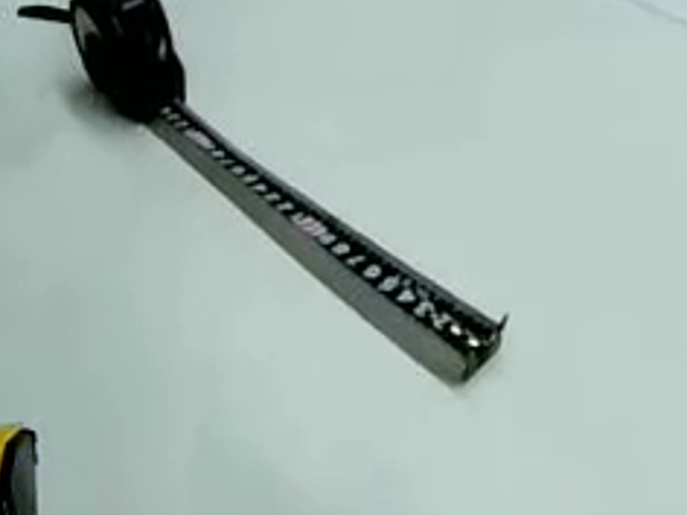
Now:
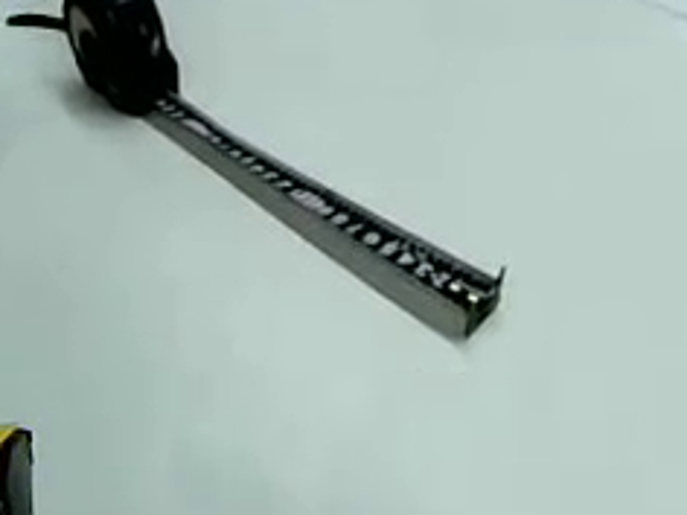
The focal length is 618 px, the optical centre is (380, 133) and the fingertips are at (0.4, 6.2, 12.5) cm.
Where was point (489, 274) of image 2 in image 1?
[490, 318]
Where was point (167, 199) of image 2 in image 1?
[168, 211]
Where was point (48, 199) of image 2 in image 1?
[46, 208]
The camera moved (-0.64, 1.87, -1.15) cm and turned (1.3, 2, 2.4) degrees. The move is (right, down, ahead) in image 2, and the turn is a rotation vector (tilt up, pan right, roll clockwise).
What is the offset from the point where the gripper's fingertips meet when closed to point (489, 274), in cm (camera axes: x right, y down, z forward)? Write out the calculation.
Same point in image 1: (490, 318)
Lens distortion: small
Corrected for the turn = (490, 318) rotated by (-1.3, -2, -2.4) degrees = (476, 328)
Disparity in y = 328 − 274 = 54 px
Pixels from centre = 328 − 133 = 195 px
Depth = (focal length × move down − pixels from centre × move ahead) / disparity = (618 × 1.87 − 195 × (-1.15)) / 54 = (1155.66 − (-224.25)) / 54 = 1379.91 / 54 = 25.6 cm
Right of the camera ≈ 4.6 cm
Down from the camera ≈ 6.0 cm
Offset = (right, down, depth) − fingertips = (4.6, 6.0, 25.6) − (0.4, 6.2, 12.5) = (4.2, -0.2, 13.1) cm
Is that point where the fingertips would close? no
